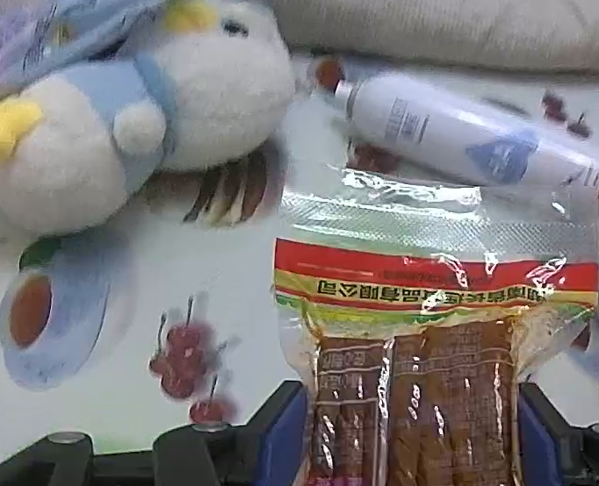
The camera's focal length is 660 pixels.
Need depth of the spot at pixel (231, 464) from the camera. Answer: Maybe 10.2 cm.
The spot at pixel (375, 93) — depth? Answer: Roughly 46.2 cm from the viewpoint.
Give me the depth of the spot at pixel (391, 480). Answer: That's 13.6 cm.
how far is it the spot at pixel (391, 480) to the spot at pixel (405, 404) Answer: Best guess: 1.8 cm.
